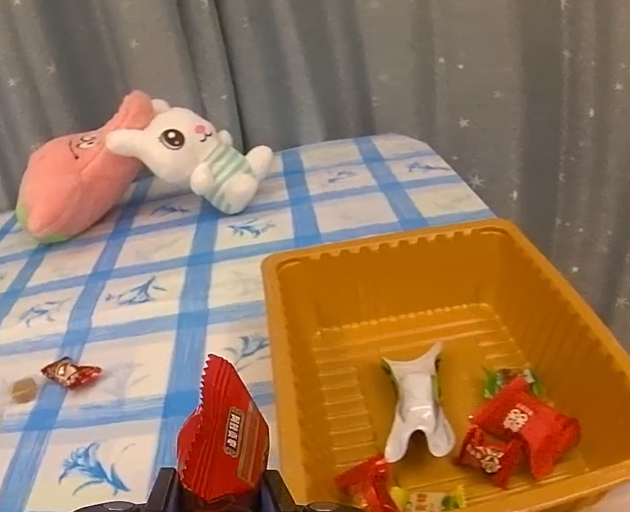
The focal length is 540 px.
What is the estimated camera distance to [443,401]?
0.372 meters

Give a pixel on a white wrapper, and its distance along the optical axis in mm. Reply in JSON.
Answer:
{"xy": [417, 409], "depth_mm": 332}

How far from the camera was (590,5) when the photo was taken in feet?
2.892

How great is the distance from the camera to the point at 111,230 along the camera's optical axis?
700mm

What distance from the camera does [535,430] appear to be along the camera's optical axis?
0.306 metres

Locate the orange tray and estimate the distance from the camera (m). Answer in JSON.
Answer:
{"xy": [543, 317], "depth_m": 0.379}

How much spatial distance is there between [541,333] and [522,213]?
0.718 m

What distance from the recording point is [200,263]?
22.83 inches

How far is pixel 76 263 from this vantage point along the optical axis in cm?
63.0

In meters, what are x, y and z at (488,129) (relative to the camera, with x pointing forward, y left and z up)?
(0.941, -0.315, 0.234)

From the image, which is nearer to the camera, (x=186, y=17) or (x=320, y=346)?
(x=320, y=346)

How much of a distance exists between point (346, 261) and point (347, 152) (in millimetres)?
419

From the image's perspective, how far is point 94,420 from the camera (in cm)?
38.9

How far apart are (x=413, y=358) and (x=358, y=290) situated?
0.242 ft

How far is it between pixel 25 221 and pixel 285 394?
1.663 feet

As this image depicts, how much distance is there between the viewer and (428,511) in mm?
275

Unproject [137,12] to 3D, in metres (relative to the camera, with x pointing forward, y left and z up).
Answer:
(0.744, 0.247, 0.378)

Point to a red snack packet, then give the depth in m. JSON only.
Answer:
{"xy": [223, 468], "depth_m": 0.117}

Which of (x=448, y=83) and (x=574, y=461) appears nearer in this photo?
(x=574, y=461)

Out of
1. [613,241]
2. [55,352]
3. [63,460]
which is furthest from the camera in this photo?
[613,241]
